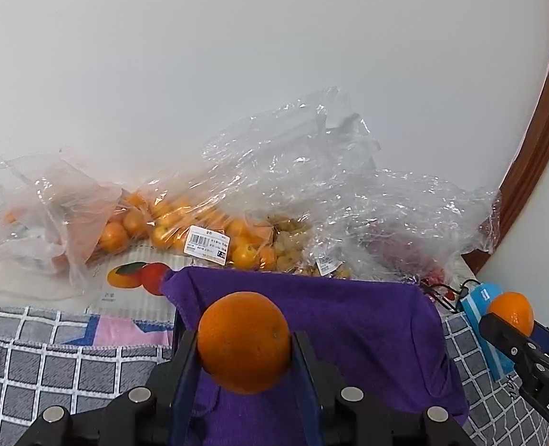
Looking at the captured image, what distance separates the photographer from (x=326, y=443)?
0.194 feet

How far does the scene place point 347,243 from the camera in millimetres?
373

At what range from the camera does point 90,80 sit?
28.9cm

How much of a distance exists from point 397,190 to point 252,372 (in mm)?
303

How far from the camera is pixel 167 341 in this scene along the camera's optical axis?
0.858 feet

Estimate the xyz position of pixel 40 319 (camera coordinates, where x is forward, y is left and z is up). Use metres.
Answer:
(0.225, 0.246, -0.094)

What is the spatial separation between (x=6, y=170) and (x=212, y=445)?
29.9cm

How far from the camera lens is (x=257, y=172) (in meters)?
0.356

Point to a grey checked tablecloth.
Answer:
(11, 372)

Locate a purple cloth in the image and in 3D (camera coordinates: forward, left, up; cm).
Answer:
(345, 315), at (34.7, -9.1, -11.3)

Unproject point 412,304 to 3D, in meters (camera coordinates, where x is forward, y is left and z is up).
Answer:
(0.368, -0.197, -0.106)

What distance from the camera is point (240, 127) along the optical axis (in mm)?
312

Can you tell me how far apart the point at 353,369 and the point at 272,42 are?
39.8 centimetres

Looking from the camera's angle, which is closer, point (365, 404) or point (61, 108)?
point (365, 404)

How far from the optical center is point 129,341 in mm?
247

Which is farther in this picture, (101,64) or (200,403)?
(101,64)

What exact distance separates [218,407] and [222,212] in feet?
0.745

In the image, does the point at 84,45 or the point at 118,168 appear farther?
the point at 118,168

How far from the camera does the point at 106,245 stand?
0.319 m
